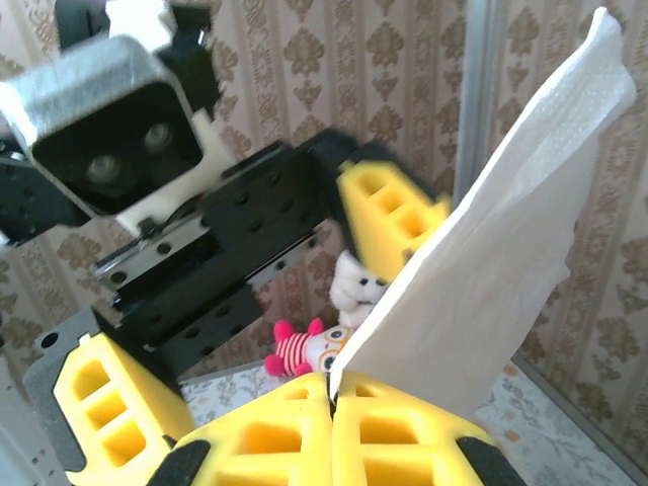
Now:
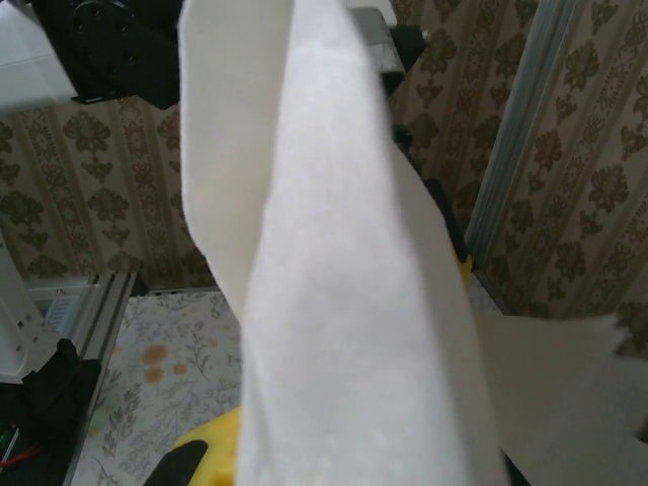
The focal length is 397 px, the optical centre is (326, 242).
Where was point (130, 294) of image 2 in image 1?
hidden
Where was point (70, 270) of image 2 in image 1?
hidden
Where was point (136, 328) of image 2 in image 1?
hidden
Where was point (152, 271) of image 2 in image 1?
hidden
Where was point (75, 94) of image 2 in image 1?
moved
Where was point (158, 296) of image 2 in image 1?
hidden
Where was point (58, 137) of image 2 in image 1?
[52, 261]
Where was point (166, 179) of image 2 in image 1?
hidden
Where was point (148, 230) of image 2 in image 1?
hidden
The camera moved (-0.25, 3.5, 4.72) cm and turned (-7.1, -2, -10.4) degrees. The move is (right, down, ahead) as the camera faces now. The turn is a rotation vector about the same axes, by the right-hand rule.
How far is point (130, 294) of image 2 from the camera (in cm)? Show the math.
Match in image 1: hidden, so can't triangulate
Depth ≈ 74.7 cm
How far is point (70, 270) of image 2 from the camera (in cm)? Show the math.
Match in image 1: hidden, so can't triangulate
Depth ≈ 76.8 cm
